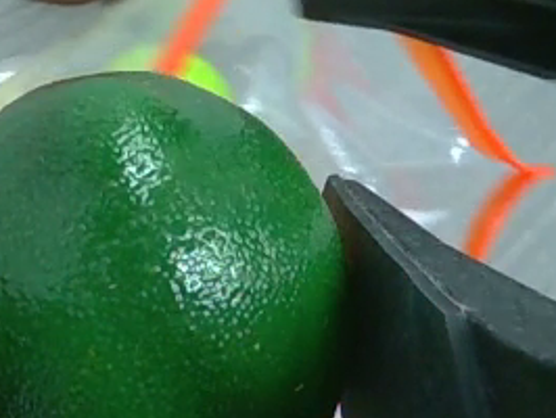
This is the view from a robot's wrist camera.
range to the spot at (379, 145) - 0.532 m
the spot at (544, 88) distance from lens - 0.607 m
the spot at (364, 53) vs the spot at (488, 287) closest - the spot at (488, 287)
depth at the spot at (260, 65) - 0.515 m
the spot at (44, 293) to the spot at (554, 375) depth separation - 0.029 m
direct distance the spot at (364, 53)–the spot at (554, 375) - 0.497 m
